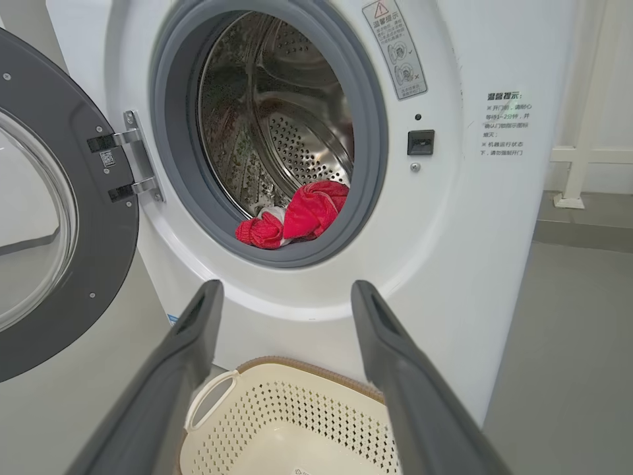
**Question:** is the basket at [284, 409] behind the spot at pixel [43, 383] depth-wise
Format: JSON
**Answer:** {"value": false}

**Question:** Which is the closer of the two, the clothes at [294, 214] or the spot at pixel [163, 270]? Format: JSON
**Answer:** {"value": "clothes at [294, 214]"}

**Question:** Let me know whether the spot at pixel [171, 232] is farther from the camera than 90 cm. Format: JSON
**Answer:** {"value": false}

